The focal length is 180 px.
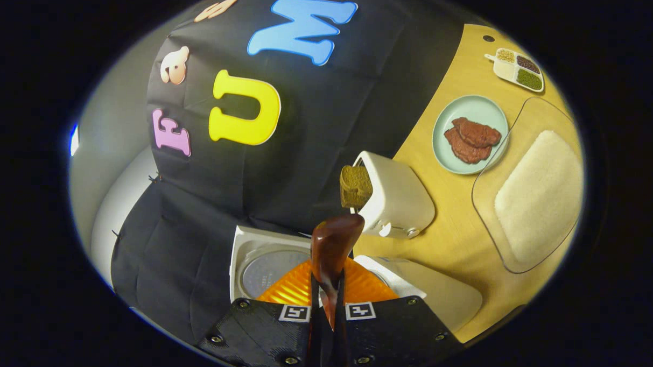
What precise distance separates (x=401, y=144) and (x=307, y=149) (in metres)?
0.350

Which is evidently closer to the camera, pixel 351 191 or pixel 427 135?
pixel 351 191

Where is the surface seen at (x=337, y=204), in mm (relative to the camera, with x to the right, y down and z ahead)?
(54, 112, 820)

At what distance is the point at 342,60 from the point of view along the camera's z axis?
1.313ft

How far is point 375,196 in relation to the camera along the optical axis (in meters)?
0.331

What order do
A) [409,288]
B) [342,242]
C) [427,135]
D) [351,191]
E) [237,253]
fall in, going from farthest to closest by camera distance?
[427,135]
[351,191]
[237,253]
[409,288]
[342,242]

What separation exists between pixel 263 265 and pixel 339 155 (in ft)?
1.628

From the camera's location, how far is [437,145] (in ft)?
1.173

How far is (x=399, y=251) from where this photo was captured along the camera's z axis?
1.401 feet

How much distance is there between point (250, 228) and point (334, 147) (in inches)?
17.60

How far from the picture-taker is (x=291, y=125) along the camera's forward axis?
0.566m

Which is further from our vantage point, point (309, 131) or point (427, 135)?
point (309, 131)

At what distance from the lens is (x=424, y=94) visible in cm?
44.0

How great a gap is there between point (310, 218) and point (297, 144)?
0.467 meters

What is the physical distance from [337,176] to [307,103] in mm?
347

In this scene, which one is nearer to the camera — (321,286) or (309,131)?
(321,286)

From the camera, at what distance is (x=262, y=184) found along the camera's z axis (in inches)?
29.40

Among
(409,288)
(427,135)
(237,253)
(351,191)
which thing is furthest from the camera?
(427,135)

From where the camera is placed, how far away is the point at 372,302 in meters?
0.064

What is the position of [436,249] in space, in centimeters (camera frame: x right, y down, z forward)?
(24.9, 16.9, 30.8)

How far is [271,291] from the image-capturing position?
0.261 ft

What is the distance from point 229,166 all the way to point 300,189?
35.0cm

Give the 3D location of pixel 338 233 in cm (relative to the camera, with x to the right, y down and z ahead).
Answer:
(0.6, 2.8, 8.3)
